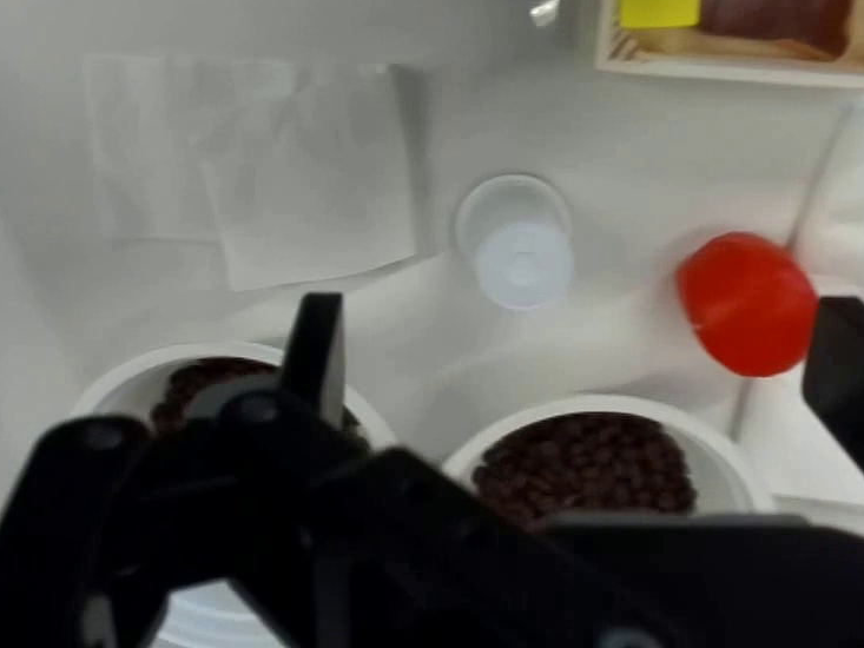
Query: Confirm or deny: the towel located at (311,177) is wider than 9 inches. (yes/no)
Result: No
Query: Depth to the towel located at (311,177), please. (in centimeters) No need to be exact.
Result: Depth: 38 centimeters.
